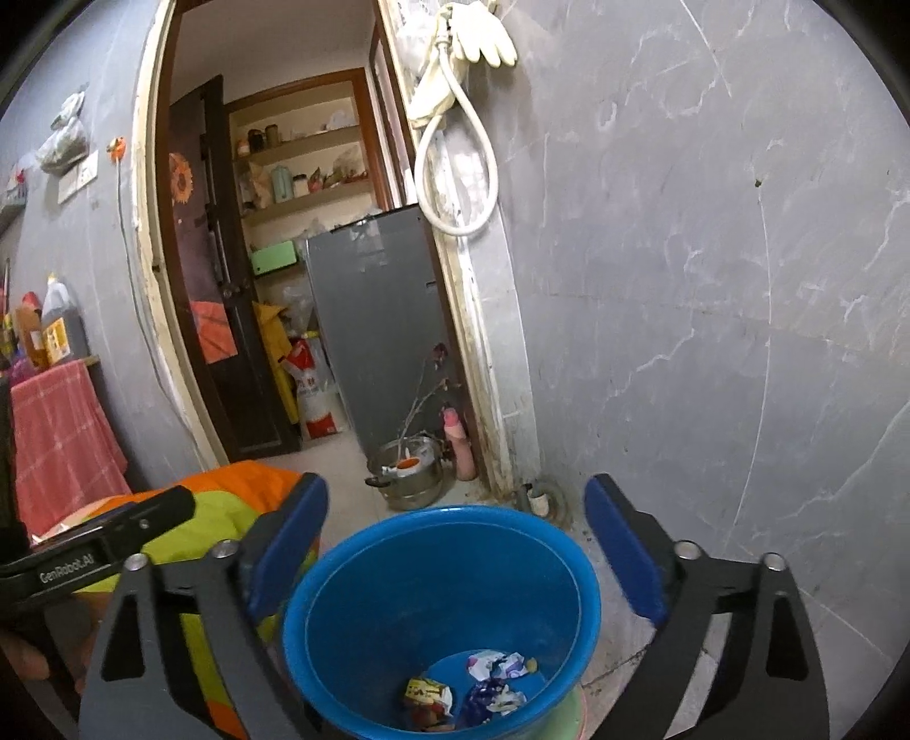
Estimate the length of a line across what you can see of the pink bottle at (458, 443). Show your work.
True span ≈ 23.6 cm
Opposite edges: (449, 407), (468, 480)
Span in pixels = √((468 − 449)² + (480 − 407)²) = 75 px
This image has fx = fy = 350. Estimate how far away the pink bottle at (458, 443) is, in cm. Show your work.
Depth = focal length × true span / span in pixels = 350 × 23.6 / 75 = 110.1 cm
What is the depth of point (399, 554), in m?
0.351
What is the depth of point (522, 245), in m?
0.689
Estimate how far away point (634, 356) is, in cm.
47.3
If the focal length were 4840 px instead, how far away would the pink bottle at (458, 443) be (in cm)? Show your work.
Depth = focal length × true span / span in pixels = 4840 × 23.6 / 75 = 1523.0 cm
